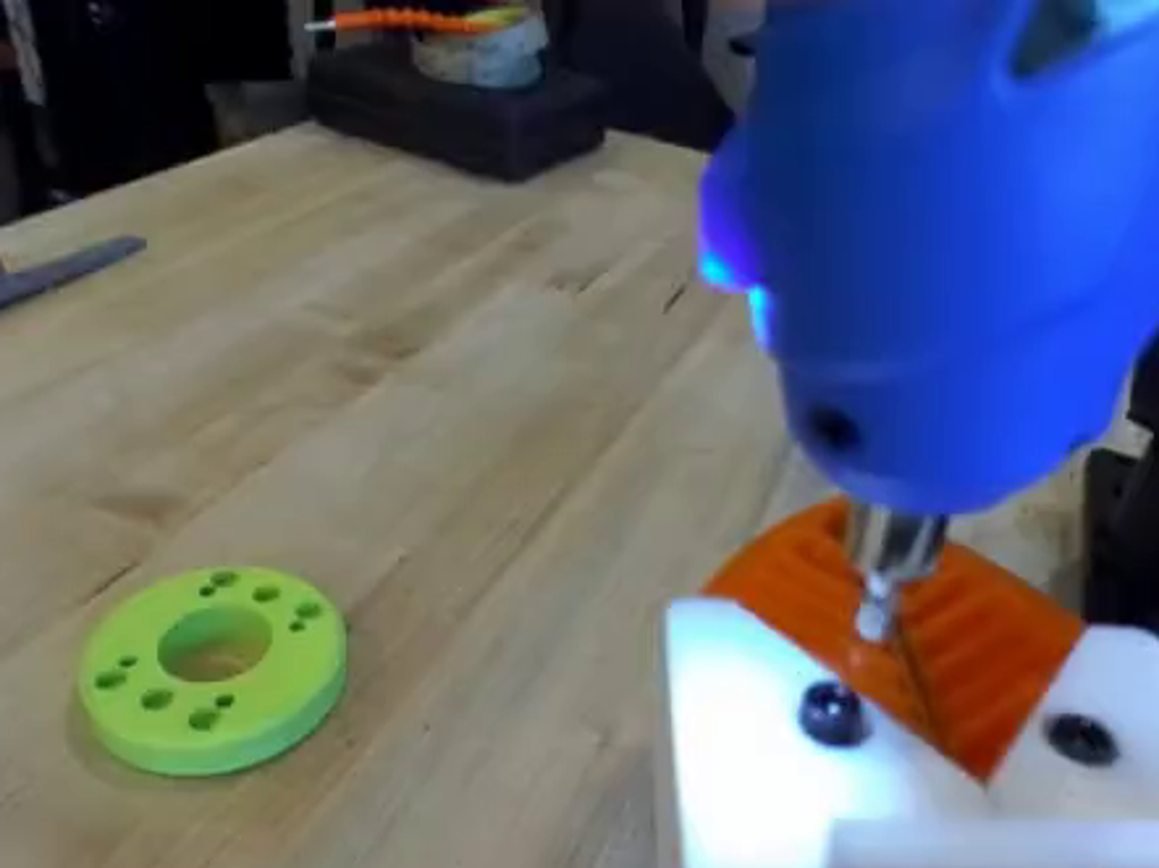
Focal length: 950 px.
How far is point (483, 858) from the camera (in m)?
0.308
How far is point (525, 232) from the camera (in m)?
0.733
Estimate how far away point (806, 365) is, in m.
0.095
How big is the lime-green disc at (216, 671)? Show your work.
Physical span ≈ 8.8 cm
Opposite edges: (79, 671), (344, 671)
Span in the image = 344 − 79 = 265 px
